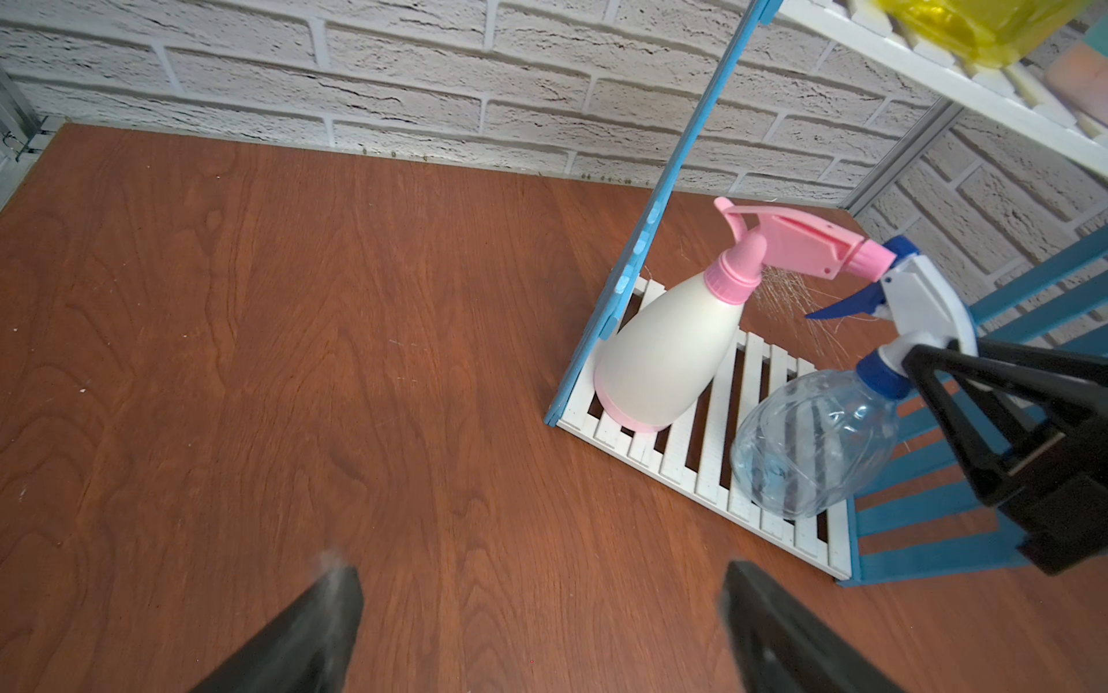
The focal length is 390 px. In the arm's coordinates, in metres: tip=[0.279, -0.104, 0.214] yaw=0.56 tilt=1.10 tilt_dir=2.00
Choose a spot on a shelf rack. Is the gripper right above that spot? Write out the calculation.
Shelf rack: pixel (1006, 94)
Where the gripper would land: (471, 624)
Offset right in the picture ≈ 0.200 m
Offset up in the picture ≈ 0.180 m
Picture right, in the arm's axes = (cos(yaw), sin(yaw)) = (cos(0.56), sin(0.56)) = (0.847, 0.531)
Picture up, in the arm's axes = (-sin(yaw), cos(yaw)) = (-0.531, 0.847)
Move = offset right × picture right + offset up × picture up = 0.200 × (0.847, 0.531) + 0.180 × (-0.531, 0.847) = (0.074, 0.259) m
Target = tip + move = (0.279, -0.104) + (0.074, 0.259) = (0.353, 0.155) m
Distance to move = √(0.074² + 0.259²) = 0.269 m
Lined up (within 0.02 m)? 0.269 ≥ 0.02, so no
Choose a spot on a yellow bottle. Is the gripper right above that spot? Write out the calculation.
Yellow bottle: pixel (990, 32)
Where the gripper would land: (471, 624)
Offset right in the picture ≈ 0.197 m
Offset up in the picture ≈ 0.209 m
Picture right, in the arm's axes = (cos(yaw), sin(yaw)) = (cos(0.56), sin(0.56)) = (0.847, 0.531)
Picture up, in the arm's axes = (-sin(yaw), cos(yaw)) = (-0.531, 0.847)
Move = offset right × picture right + offset up × picture up = 0.197 × (0.847, 0.531) + 0.209 × (-0.531, 0.847) = (0.056, 0.282) m
Target = tip + move = (0.279, -0.104) + (0.056, 0.282) = (0.335, 0.178) m
Distance to move = √(0.056² + 0.282²) = 0.288 m
Lined up (within 0.02 m)? 0.288 ≥ 0.02, so no
